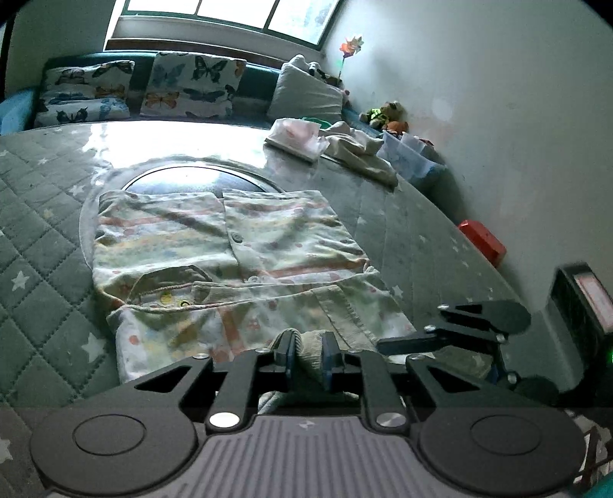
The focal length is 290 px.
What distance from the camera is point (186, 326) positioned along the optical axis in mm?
204

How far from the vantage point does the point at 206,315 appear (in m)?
0.216

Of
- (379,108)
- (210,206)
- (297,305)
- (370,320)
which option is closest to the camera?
(297,305)

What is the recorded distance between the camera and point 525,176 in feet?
4.113

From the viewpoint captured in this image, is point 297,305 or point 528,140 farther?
point 528,140

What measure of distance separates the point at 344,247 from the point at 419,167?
1506 mm

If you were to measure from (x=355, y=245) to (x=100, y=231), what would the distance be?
1.044 feet

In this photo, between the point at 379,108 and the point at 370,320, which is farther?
the point at 379,108

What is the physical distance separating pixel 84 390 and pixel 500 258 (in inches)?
69.05

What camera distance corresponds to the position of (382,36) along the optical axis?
1798 millimetres

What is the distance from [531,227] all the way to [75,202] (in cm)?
189.8

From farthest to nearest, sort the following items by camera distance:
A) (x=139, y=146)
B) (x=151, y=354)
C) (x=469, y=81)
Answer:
1. (x=469, y=81)
2. (x=139, y=146)
3. (x=151, y=354)

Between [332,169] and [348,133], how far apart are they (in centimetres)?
19.6

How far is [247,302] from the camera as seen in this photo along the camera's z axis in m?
0.240

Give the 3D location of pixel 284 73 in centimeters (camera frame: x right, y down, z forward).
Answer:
(-17.4, -142.4, 170.2)

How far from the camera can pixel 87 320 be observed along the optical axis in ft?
0.600

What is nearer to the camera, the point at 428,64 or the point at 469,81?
the point at 469,81

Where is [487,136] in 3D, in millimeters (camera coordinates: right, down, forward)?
(1128, -846, 1398)

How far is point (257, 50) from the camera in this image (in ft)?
6.695

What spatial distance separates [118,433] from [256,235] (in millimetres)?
305

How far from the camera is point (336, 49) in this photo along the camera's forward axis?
2.221 meters

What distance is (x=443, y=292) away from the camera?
0.413 meters

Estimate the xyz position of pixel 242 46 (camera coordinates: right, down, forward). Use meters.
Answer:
(-0.595, -2.027, 1.938)
